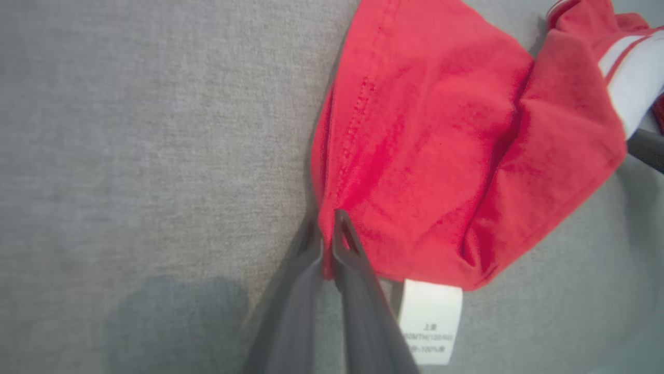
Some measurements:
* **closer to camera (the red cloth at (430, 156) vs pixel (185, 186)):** pixel (185, 186)
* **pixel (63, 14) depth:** 0.080 m
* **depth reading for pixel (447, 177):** 0.124 m
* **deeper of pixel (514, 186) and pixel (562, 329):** pixel (562, 329)
